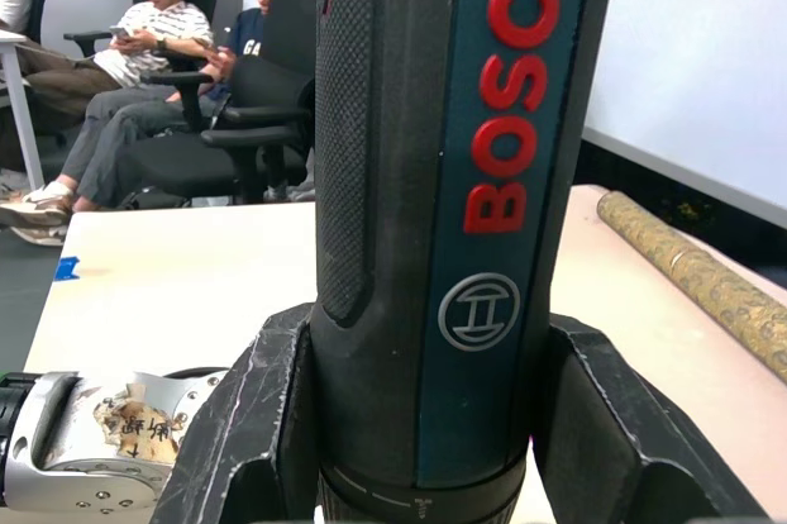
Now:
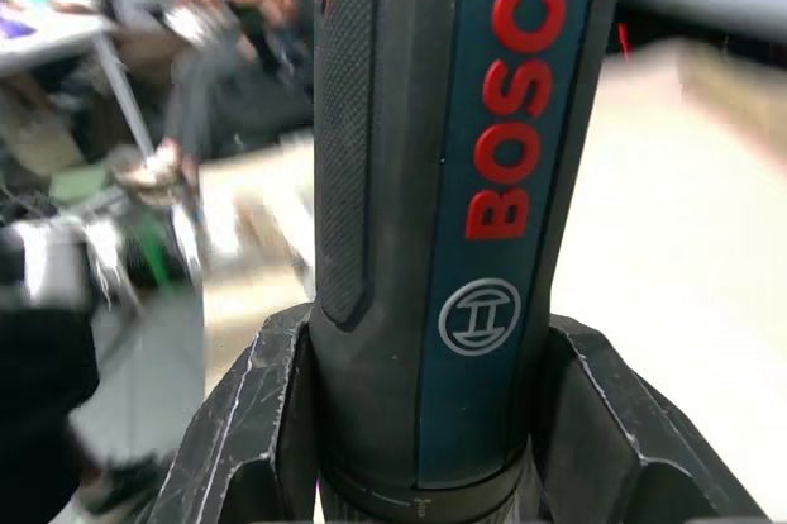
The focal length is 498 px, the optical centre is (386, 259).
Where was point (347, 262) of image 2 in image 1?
on the gripper
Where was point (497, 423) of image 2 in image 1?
on the gripper
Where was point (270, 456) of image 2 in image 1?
on the gripper
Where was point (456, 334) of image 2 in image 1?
moved
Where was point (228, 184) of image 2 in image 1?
[103, 241]
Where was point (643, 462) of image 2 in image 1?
on the gripper
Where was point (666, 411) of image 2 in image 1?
on the gripper
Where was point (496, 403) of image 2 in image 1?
on the gripper
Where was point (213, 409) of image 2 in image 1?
on the gripper
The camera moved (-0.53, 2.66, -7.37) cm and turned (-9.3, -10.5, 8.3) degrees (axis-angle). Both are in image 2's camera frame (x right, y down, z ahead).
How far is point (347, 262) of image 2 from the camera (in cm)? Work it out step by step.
Same point in image 1: it moves with the camera, so can't triangulate
Depth ≈ 6.3 cm
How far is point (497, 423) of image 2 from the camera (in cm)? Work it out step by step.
Same point in image 1: it moves with the camera, so can't triangulate
Depth ≈ 7.4 cm
